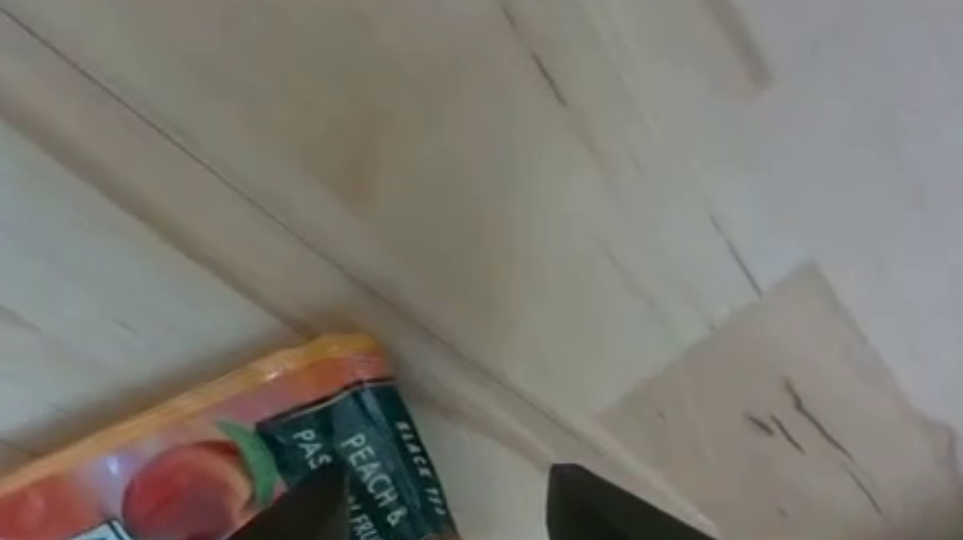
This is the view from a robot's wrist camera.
The estimated depth of the peach tea sachet seen at (215, 510) from the camera is 0.122 meters.
Getting the TCP in line with the peach tea sachet seen at (215, 510) takes 0.039 meters left and 0.010 meters down.
